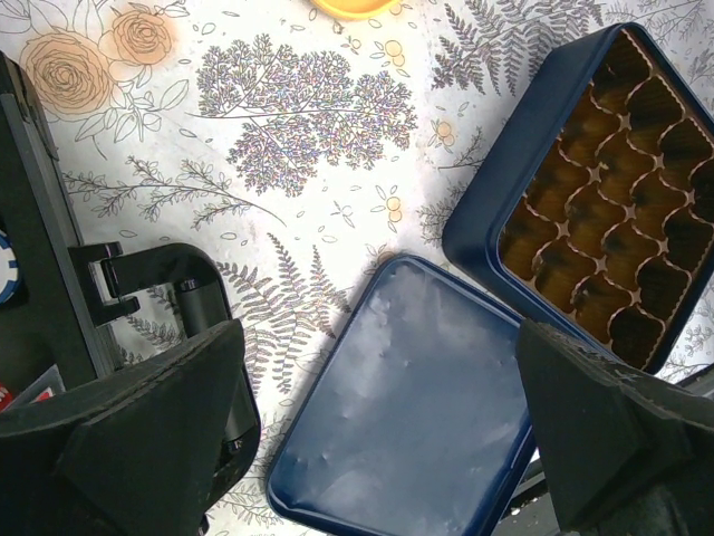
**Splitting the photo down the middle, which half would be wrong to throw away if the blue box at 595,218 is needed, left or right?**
Right

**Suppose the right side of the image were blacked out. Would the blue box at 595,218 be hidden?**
Yes

